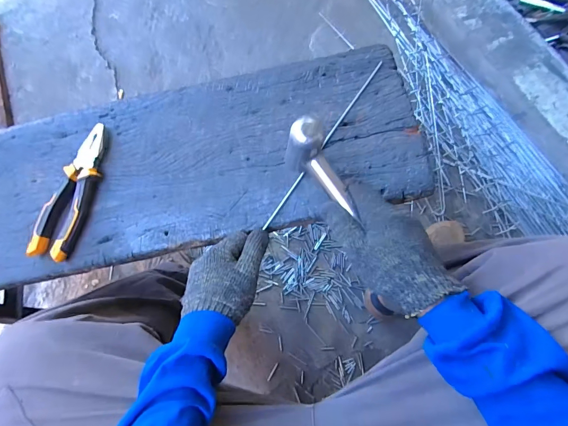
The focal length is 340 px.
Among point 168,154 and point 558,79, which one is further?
point 558,79

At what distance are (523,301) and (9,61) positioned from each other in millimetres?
1451

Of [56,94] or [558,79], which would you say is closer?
[558,79]

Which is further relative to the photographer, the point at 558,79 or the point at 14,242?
the point at 558,79

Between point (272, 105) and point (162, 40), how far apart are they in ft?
2.48

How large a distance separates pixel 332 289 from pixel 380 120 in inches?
18.30

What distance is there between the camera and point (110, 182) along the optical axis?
1.662 ft

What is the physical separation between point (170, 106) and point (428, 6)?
2.549 feet

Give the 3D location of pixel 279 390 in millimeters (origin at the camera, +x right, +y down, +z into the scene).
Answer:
(-7, 393, 780)

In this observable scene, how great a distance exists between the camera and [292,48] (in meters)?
0.98

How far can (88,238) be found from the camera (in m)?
0.48

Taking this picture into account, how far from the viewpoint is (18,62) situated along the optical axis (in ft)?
3.58

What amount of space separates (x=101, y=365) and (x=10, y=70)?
1.14 m

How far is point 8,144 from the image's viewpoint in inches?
21.40

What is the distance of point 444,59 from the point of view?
34.09 inches

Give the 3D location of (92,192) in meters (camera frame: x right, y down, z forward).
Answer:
(-0.269, -0.030, 0.495)

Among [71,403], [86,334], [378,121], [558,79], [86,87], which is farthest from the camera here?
[86,87]

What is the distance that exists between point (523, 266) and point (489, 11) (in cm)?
80.1

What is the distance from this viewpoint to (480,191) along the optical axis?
0.80 meters

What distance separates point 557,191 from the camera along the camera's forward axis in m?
0.79

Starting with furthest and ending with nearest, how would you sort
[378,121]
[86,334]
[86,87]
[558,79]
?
1. [86,87]
2. [558,79]
3. [378,121]
4. [86,334]

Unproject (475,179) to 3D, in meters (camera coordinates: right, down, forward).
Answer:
(0.471, -0.084, 0.808)

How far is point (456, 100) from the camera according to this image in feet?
2.78
